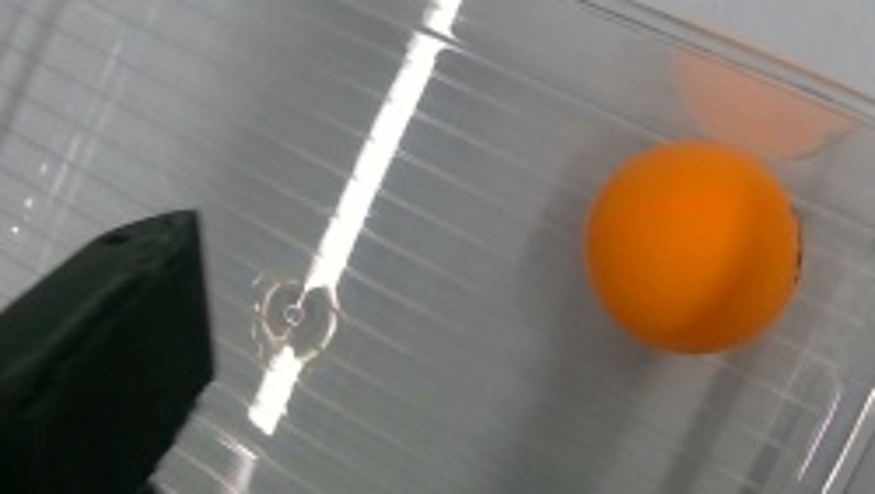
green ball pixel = No green ball visible
the orange ball aperture needed = 3.8 centimetres
